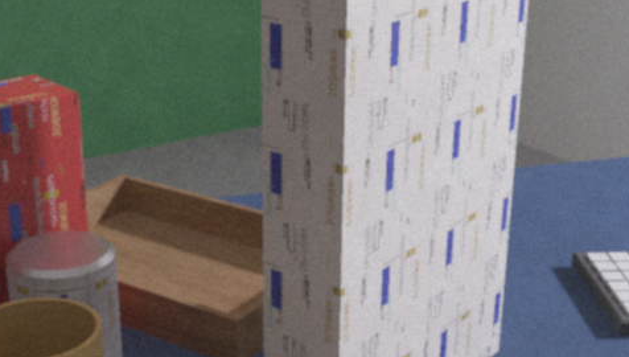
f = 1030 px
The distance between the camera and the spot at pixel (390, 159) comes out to 61.1 centimeters.
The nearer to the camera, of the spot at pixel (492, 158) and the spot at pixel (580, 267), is the spot at pixel (492, 158).
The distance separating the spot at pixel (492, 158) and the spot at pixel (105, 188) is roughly 44.3 centimeters.
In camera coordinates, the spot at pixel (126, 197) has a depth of 104.2 centimeters.
